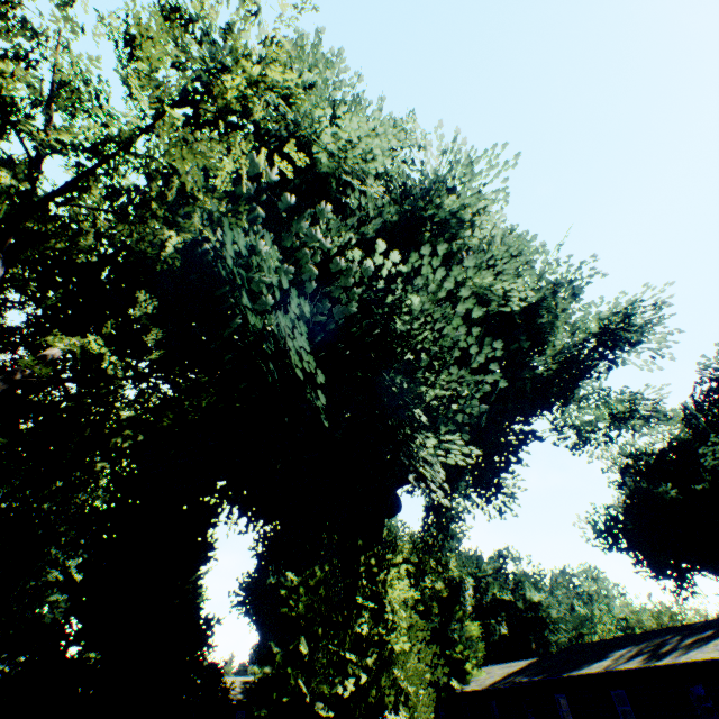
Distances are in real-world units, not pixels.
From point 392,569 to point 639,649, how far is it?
904 inches

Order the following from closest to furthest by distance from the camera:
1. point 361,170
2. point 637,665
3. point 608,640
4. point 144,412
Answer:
1. point 144,412
2. point 361,170
3. point 637,665
4. point 608,640

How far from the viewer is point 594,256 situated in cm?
2609

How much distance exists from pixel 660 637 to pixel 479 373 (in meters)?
21.5

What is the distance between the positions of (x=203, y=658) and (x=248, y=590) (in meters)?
50.9

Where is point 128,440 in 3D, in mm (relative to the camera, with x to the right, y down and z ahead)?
(-5619, 1982, 8750)

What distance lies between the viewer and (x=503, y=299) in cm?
2616

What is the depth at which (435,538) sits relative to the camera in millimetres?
30969

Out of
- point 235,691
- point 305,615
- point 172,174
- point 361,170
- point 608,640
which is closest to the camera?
point 172,174

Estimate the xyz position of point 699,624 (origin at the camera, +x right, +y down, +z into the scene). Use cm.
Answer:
(2205, 1717, 2333)

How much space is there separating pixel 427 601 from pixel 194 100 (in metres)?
51.0

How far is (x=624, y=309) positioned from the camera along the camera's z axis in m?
24.3

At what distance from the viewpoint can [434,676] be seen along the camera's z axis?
11.7m

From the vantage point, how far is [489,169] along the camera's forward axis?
18.0 meters

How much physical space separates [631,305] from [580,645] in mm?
28139

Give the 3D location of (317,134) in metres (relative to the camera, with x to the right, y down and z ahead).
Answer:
(-1.82, -9.71, 15.50)

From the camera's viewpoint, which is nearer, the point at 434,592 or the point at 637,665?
the point at 637,665

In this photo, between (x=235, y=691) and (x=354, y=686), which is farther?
(x=235, y=691)

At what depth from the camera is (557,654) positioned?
30.2 m

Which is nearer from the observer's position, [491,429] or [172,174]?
[172,174]

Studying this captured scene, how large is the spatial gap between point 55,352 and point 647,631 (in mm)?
38847

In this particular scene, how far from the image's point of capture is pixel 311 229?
38.0ft

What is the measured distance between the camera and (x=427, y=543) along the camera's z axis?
3209 cm
